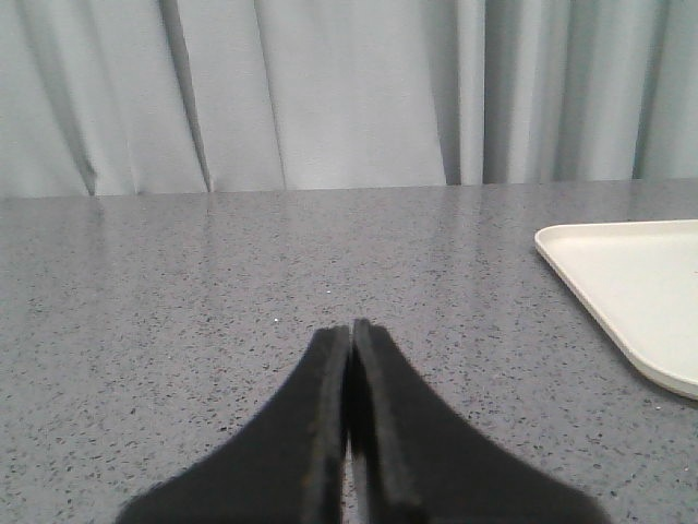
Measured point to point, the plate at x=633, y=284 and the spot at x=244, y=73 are 16.6 inches apart.
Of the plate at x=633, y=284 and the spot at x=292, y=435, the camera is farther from the plate at x=633, y=284.
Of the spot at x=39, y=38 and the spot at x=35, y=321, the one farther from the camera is the spot at x=39, y=38.
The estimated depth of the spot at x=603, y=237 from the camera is 17.3 inches.
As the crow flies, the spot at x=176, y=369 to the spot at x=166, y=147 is 14.9 inches.
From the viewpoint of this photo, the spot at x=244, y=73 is 22.6 inches away.
